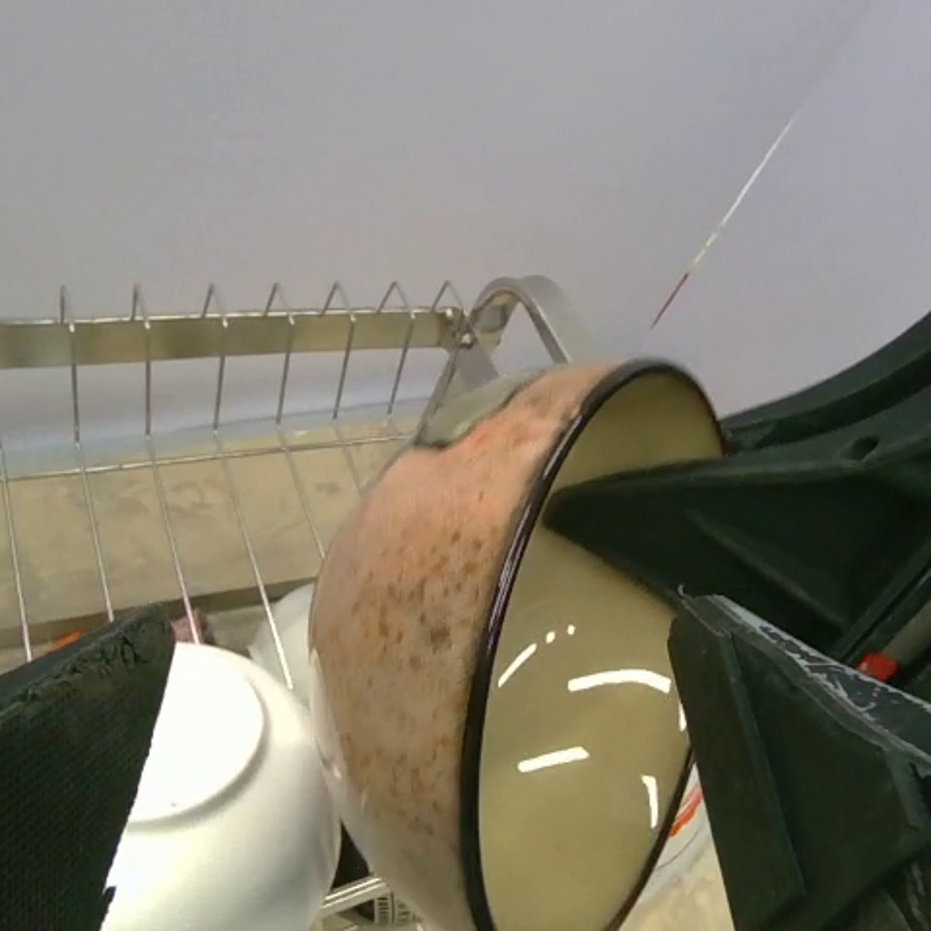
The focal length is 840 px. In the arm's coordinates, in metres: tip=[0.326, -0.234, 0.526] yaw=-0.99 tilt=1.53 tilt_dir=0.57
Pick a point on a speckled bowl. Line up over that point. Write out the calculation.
Speckled bowl: at (452, 631)
Going straight down, the gripper lands at: (436, 614)
Error right in the image ≈ -0.002 m
Error up in the image ≈ -0.012 m
Image right, in the arm's axes = (cos(yaw), sin(yaw)) = (cos(-0.99), sin(-0.99)) = (0.549, -0.836)
Image up, in the arm's axes = (-sin(yaw), cos(yaw)) = (0.836, 0.549)
Move = error right * image right + error up * image up = -0.002 * (0.549, -0.836) + (-0.012) * (0.836, 0.549) = (-0.011, -0.005) m
Goal = tip + move = (0.326, -0.234) + (-0.011, -0.005) = (0.315, -0.239) m
Length of the move = sqrt((-0.011)^2 + (-0.005)^2) = 0.012 m
Lined up to begin with (within 0.02 m)? 0.012 < 0.02, so yes
